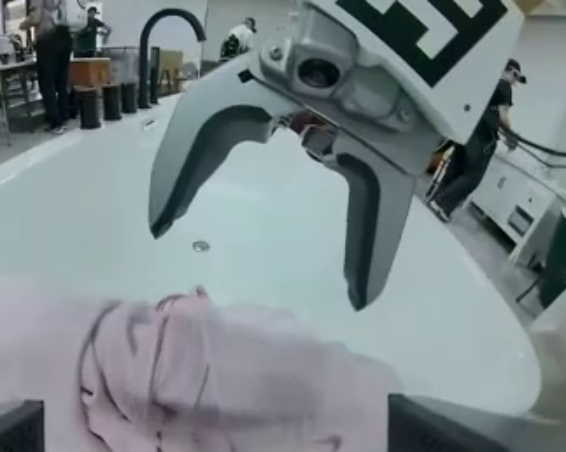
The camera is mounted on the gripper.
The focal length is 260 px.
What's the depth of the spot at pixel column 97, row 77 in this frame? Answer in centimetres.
325.3 centimetres
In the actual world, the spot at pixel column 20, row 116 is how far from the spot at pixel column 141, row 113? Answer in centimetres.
302.3 centimetres
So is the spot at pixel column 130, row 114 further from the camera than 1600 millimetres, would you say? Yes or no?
no
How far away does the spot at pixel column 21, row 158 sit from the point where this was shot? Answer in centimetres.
31.2 centimetres
